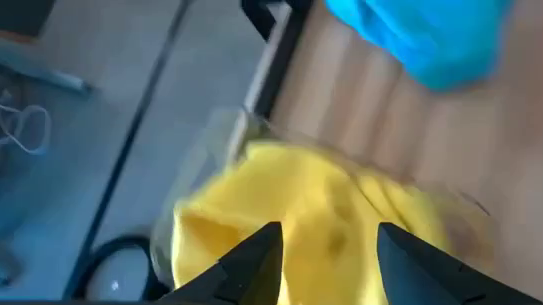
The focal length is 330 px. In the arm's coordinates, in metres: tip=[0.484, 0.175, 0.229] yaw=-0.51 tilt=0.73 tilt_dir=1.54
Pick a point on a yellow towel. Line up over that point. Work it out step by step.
Yellow towel: at (287, 186)
Spot straight below the gripper: (408, 263)
Offset right in the image ≈ -0.081 m
Offset up in the image ≈ 0.060 m
Image right, in the arm's axes = (cos(yaw), sin(yaw)) = (cos(-0.51), sin(-0.51)) = (0.873, -0.488)
Image up, in the arm's axes = (-sin(yaw), cos(yaw)) = (0.488, 0.873)
Move = offset right × image right + offset up × image up = -0.081 × (0.873, -0.488) + 0.060 × (0.488, 0.873) = (-0.041, 0.092) m
New position = tip + move = (0.484, 0.175) + (-0.041, 0.092) = (0.443, 0.267) m
Distance to move = √((-0.041)² + 0.092²) = 0.101 m
Already lined up (within 0.02 m)? 0.101 ≥ 0.02, so no
